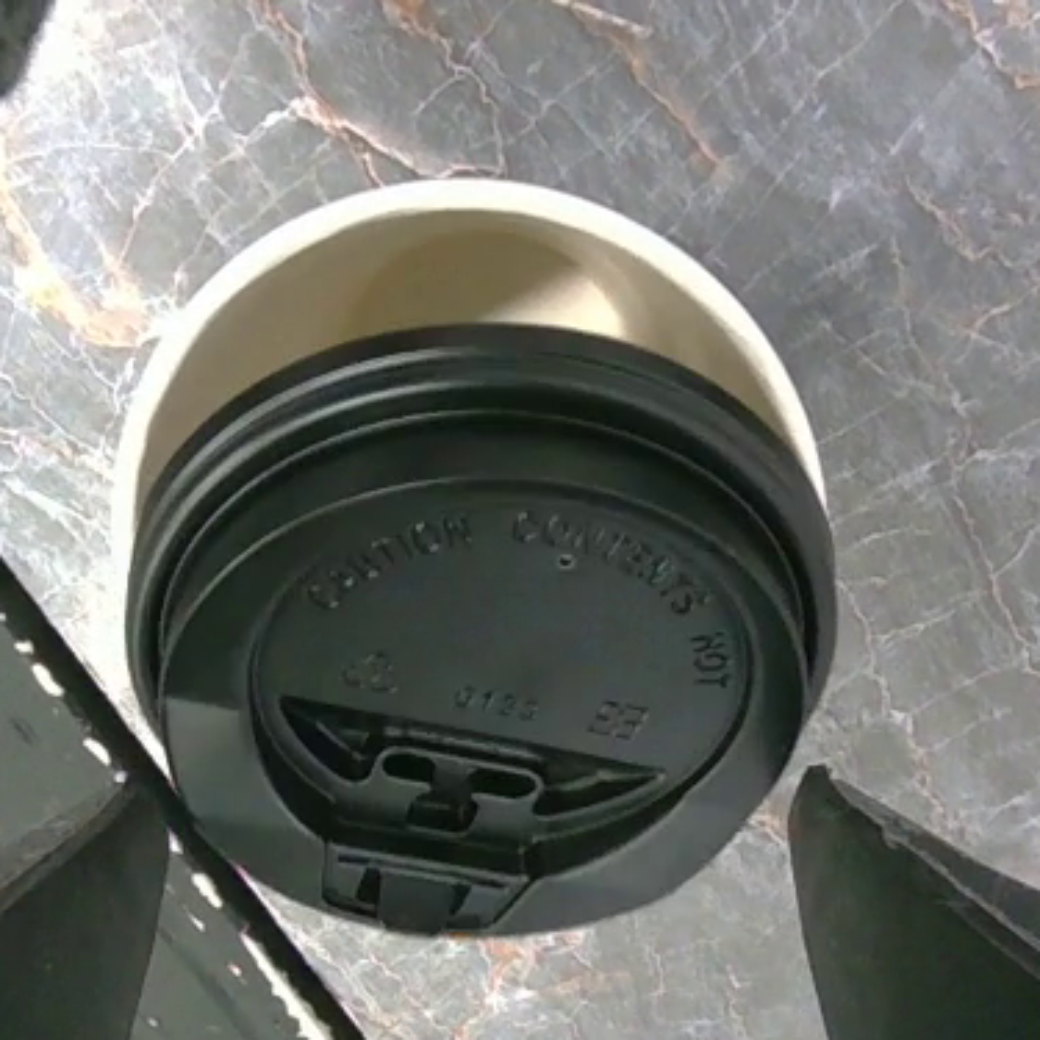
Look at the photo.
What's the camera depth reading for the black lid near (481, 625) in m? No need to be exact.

0.13m

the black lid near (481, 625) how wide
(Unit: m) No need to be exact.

0.08m

